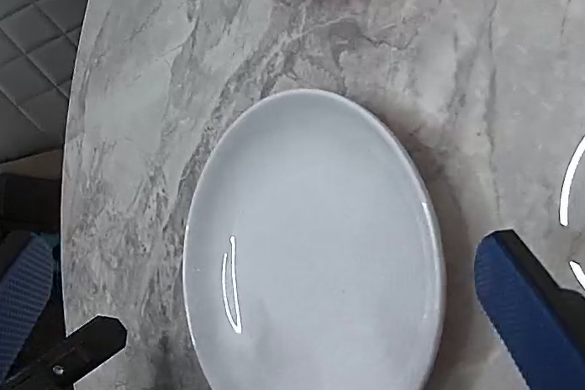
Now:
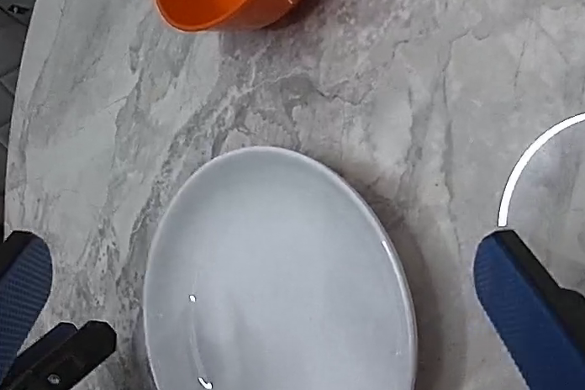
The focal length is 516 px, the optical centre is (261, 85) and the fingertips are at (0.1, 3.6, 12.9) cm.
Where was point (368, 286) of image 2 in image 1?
[403, 240]
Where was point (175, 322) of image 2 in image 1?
[213, 270]
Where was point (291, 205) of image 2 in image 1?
[330, 153]
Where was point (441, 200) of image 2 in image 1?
[482, 150]
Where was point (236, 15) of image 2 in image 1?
out of view
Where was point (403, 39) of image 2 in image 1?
out of view
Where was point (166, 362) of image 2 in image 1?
[200, 314]
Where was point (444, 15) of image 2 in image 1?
out of view
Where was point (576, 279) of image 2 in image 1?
out of view
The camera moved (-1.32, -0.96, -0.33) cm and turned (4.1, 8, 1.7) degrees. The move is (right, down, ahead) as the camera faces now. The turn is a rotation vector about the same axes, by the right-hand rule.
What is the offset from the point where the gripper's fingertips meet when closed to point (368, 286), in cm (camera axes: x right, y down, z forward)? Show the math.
Same point in image 1: (403, 240)
Lens distortion: large, but it mostly cancels out here
Without the rotation = (403, 240) rotated by (-4.1, -8, -1.7) degrees = (335, 273)
Shift in x = 335 - 368 = -33 px
Pixels from centre = 335 - 261 = 74 px
Depth = (focal length × move right - pixels from centre × move ahead) / shift = (516 × (-1.32) - 74 × (-0.33)) / (-33) = (-681.12 - (-24.42)) / (-33) = -656.7 / (-33) = 19.9 cm
Right of the camera ≈ 4.4 cm
Down from the camera ≈ 8.3 cm
Offset = (right, down, depth) - fingertips = (4.4, 8.3, 19.9) - (0.1, 3.6, 12.9) = (4.3, 4.7, 7.0) cm
Would the fingertips close on that exact spot? no
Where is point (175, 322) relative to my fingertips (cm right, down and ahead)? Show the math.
Same point in image 1: (213, 270)
Lens distortion: too large to triangulate
Depth ≈ 27.4 cm
Right of the camera ≈ -5.0 cm
Down from the camera ≈ 13.7 cm
Offset = (right, down, depth) - fingertips = (-5.0, 13.7, 27.4) - (0.1, 3.6, 12.9) = (-5.1, 10.1, 14.5) cm
Would the fingertips close on that exact spot? no
